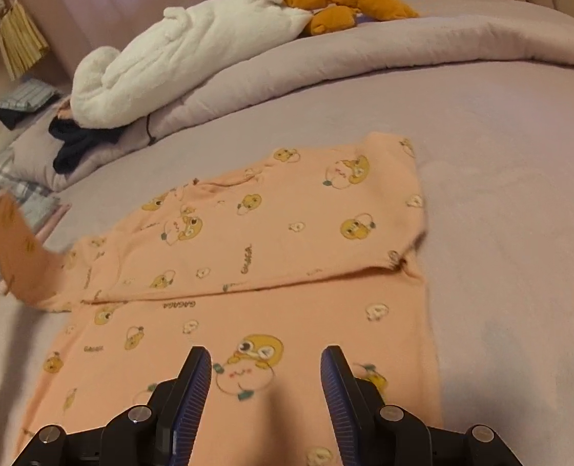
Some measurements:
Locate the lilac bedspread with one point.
column 527, row 210
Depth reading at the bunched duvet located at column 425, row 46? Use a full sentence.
The camera is separated from the bunched duvet located at column 425, row 46 by 40.9 centimeters.
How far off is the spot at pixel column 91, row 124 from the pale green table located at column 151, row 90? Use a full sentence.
The camera can't see the pale green table from here.
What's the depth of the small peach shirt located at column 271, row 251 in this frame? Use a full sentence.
The small peach shirt located at column 271, row 251 has a depth from the camera of 23.5 centimeters.
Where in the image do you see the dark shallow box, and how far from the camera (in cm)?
I'd need a view that shows the dark shallow box, and this one doesn't.
